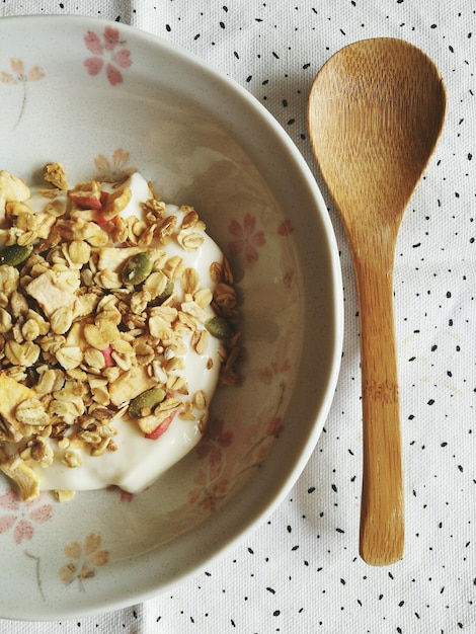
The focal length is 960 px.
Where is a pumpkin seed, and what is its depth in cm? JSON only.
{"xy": [146, 402], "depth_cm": 26.4}
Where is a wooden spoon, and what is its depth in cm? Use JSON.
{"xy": [373, 200], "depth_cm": 28.3}
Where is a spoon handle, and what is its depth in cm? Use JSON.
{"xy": [379, 416], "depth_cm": 27.7}
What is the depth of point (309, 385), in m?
0.257
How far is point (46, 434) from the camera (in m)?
0.262
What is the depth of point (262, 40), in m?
0.291
